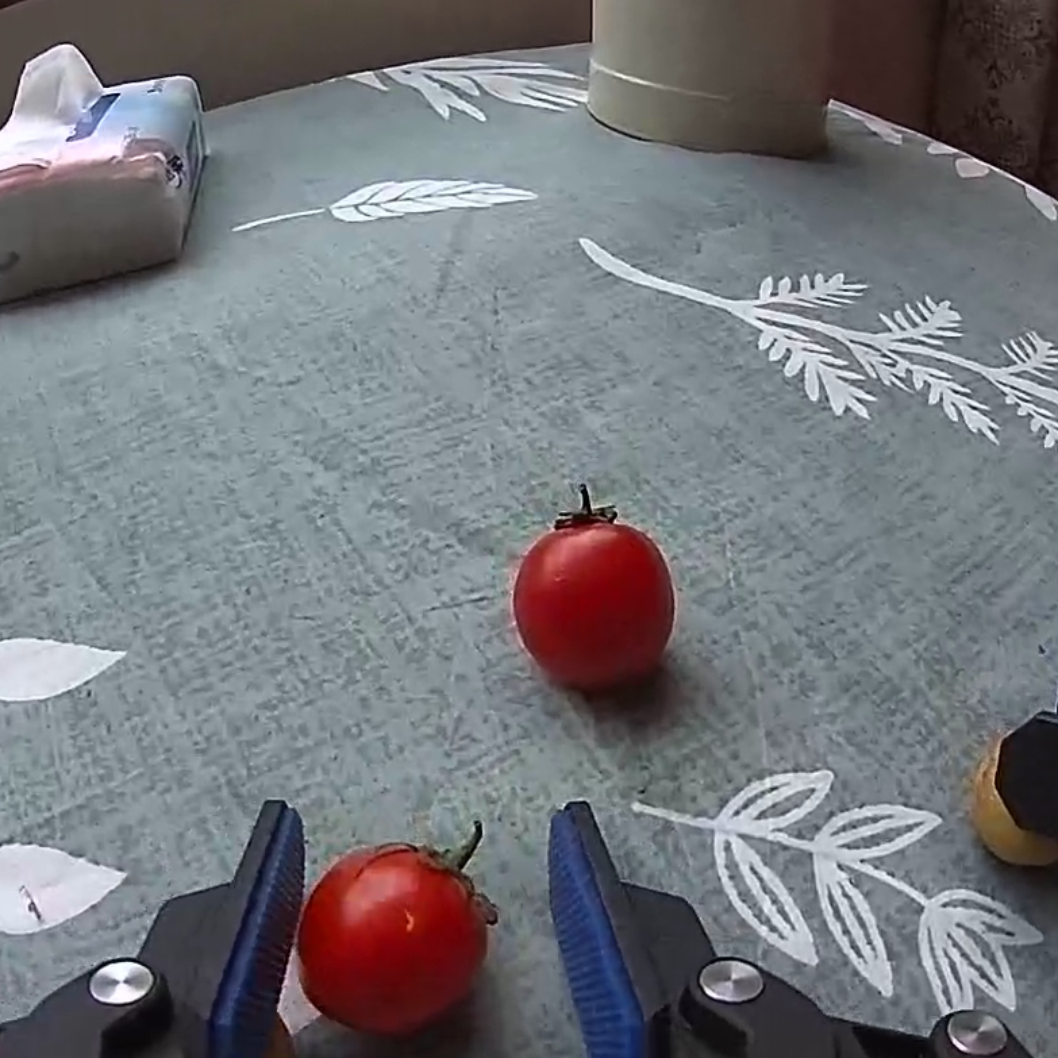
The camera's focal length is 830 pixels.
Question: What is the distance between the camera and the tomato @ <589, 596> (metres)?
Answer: around 0.14 metres

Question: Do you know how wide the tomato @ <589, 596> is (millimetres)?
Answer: around 30 millimetres

